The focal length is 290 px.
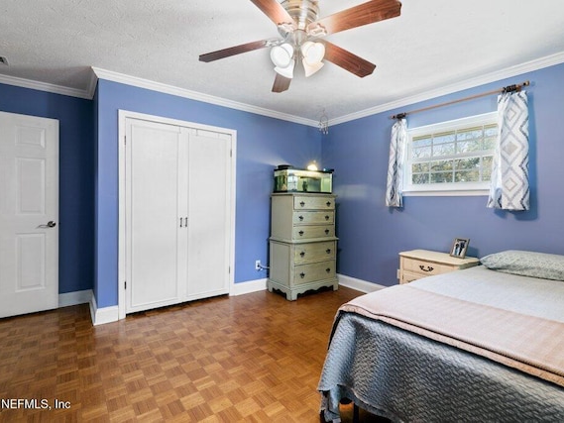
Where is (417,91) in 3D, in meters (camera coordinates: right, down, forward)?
(1.47, -1.30, 3.12)

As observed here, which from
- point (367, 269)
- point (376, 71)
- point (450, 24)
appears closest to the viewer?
point (450, 24)

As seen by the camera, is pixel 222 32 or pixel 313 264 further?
pixel 313 264

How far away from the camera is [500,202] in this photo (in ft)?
8.34

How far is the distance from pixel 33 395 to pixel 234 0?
262 cm

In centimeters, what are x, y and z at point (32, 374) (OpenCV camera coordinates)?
(-165, 108, 185)

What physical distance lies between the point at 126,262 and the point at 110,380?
122 cm

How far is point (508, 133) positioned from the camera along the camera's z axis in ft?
8.14

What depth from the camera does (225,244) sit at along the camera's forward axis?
3475 millimetres

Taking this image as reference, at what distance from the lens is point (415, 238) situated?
3.27 metres

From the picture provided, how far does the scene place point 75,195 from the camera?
10.3 feet

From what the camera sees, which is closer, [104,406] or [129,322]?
[104,406]

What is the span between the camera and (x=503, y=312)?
1.37 metres

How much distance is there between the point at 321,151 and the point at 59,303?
151 inches

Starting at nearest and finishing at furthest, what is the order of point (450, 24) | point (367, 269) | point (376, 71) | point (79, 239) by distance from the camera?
point (450, 24), point (376, 71), point (79, 239), point (367, 269)

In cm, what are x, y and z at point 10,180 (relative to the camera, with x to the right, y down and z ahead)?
(-266, -30, 274)

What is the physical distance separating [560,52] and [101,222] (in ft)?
13.6

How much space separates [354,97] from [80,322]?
367 centimetres

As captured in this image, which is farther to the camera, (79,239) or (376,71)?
(79,239)

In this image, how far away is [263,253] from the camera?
3.83 metres

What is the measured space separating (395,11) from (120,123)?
2.50 meters

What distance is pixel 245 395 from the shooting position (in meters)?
1.72

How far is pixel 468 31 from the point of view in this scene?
2.00 m
